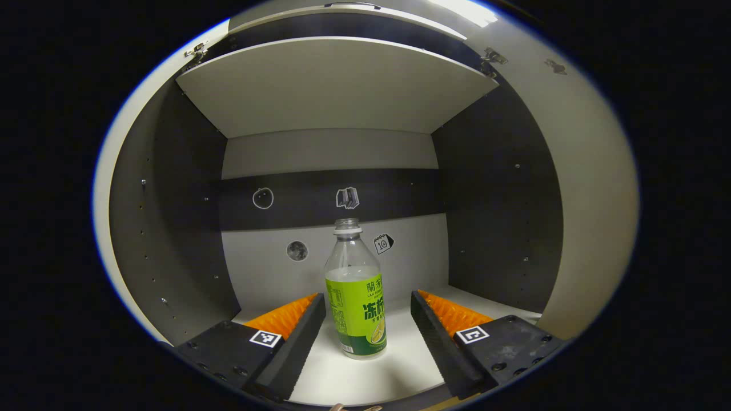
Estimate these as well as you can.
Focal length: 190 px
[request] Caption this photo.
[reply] A gripper reaches toward a clear plastic bottle with a green label inside a cabinet.
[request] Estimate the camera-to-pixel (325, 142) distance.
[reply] around 35.1 cm
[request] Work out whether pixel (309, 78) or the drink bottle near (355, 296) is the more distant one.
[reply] pixel (309, 78)
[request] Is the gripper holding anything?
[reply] No, its jaws are open.
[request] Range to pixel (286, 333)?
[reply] around 8.2 cm
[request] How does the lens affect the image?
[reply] It gives a curved fisheye view with black surrounding the rounded picture.
